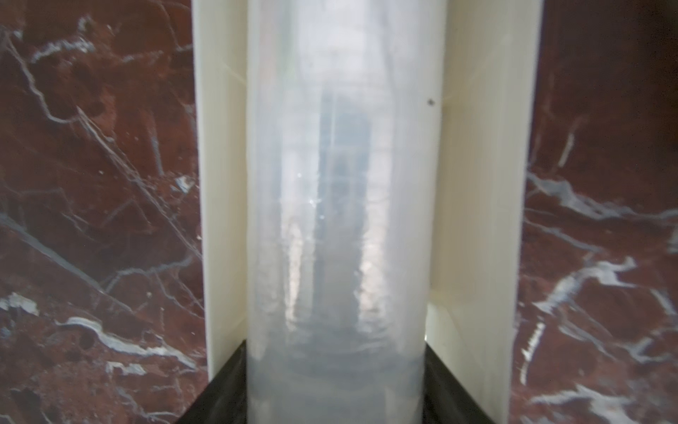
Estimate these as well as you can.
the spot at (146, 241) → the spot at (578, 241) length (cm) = 24
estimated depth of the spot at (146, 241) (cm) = 16
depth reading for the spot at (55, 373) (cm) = 19
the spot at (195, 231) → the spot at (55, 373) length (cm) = 18
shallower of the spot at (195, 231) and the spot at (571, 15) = spot at (571, 15)
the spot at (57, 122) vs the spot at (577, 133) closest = spot at (577, 133)
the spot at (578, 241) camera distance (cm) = 11
